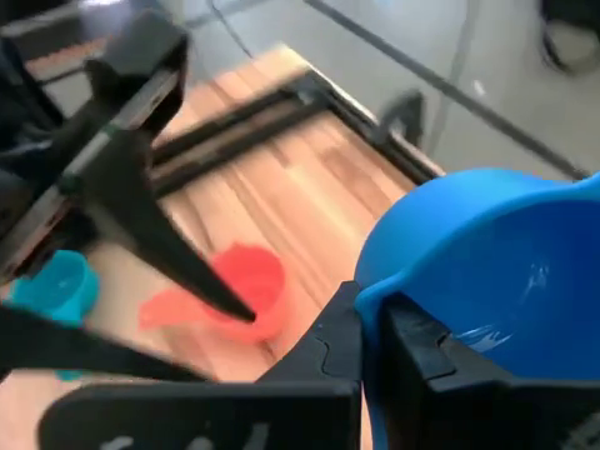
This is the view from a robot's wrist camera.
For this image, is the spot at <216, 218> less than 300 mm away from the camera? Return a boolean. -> false
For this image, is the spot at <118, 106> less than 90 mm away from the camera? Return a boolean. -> false
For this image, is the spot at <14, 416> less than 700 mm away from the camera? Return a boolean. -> true
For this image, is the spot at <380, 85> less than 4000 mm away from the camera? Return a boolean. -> true
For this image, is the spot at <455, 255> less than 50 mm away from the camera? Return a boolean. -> false
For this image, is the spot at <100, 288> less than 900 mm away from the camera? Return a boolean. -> true
